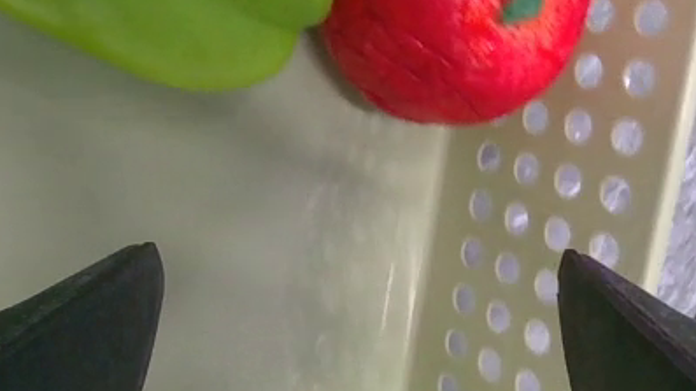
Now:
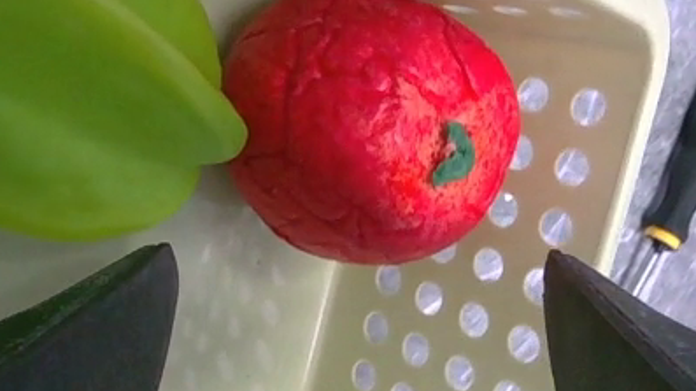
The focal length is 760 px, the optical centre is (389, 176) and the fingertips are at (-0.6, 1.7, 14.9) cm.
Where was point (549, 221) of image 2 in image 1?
[631, 76]
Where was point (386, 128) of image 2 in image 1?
out of view
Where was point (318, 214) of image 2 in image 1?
[403, 66]
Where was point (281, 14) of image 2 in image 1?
out of view
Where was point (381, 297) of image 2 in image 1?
[482, 174]
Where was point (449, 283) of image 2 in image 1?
[543, 150]
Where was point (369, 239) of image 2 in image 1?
[450, 87]
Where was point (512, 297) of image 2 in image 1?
[601, 156]
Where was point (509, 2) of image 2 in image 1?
out of view
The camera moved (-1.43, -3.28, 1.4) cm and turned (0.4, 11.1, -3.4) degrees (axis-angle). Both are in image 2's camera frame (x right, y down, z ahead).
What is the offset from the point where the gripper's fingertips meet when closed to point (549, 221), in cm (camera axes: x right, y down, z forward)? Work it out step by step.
Match in image 1: (631, 76)
Lens distortion: small
Without the rotation = (631, 76) rotated by (-0.4, -11.1, 3.4) degrees = (481, 95)
Parallax in y = 95 - 221 = -126 px
Pixels from centre = 95 - 176 = -81 px
Depth = (focal length · move down - pixels from centre · move ahead) / parallax = (760 · (-3.28) - (-81) · 1.4) / (-126) = (-2492.8 - (-113.4)) / (-126) = -2379.4 / (-126) = 18.9 cm
Right of the camera = (x - centre x) · depth / focal length = (549 - 389) · 18.9 / 760 = 4.0 cm
Down from the camera = (y - centre y) · depth / focal length = (221 - 176) · 18.9 / 760 = 1.1 cm
Offset = (right, down, depth) - fingertips = (4.0, 1.1, 18.9) - (-0.6, 1.7, 14.9) = (4.6, -0.6, 4.0) cm
Would closing now pinch that exact spot? no
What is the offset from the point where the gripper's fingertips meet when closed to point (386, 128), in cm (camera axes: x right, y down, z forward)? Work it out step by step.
Match in image 1: out of view, so can't triangulate
Depth ≈ 14.5 cm
Right of the camera = (x - centre x) · depth / focal length = (386 - 389) · 14.5 / 760 = -0.1 cm
Down from the camera = (y - centre y) · depth / focal length = (128 - 176) · 14.5 / 760 = -0.9 cm
Offset = (right, down, depth) - fingertips = (-0.1, -0.9, 14.5) - (-0.6, 1.7, 14.9) = (0.5, -2.6, -0.4) cm
Would closing now pinch that exact spot? no
